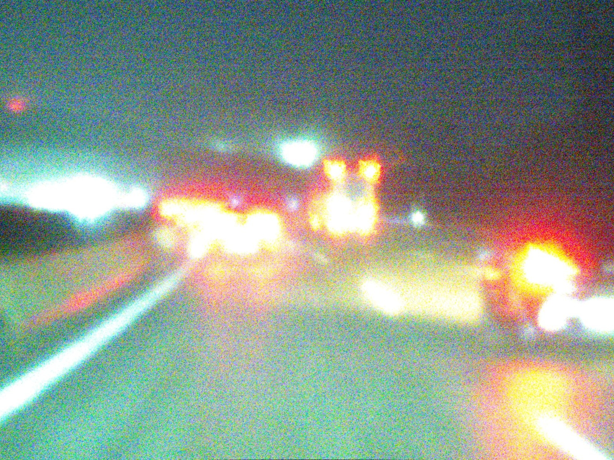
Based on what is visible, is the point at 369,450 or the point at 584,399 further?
the point at 584,399

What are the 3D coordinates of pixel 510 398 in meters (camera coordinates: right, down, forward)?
(1.64, 1.35, 10.60)

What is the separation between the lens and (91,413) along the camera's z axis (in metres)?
9.61

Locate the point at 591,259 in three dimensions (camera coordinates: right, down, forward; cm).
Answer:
(266, 28, 1230)

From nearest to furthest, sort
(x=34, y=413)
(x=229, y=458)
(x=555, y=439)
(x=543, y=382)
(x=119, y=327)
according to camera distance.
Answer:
(x=229, y=458) → (x=555, y=439) → (x=34, y=413) → (x=543, y=382) → (x=119, y=327)

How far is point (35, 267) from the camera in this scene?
18057 mm

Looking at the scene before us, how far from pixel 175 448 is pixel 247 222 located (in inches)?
1080

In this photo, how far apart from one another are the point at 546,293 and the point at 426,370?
1.33 meters

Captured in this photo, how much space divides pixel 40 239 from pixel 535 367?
31.6 feet

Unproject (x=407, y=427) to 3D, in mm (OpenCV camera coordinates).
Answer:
(687, 1343, 9012)

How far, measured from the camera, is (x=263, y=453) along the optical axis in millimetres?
7956

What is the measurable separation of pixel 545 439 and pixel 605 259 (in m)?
4.01

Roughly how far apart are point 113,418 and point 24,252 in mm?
8228

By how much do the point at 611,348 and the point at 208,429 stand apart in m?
4.81

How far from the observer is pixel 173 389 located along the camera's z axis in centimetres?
1101

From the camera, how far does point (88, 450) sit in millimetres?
8132

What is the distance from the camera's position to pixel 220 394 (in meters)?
10.9

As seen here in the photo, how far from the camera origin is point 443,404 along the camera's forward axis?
10026 mm

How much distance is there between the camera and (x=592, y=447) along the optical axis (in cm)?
827

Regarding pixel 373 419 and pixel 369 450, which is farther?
pixel 373 419

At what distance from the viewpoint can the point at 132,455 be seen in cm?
801

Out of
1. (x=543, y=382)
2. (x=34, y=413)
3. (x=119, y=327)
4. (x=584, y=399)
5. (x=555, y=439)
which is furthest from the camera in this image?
(x=119, y=327)

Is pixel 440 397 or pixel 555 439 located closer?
pixel 555 439
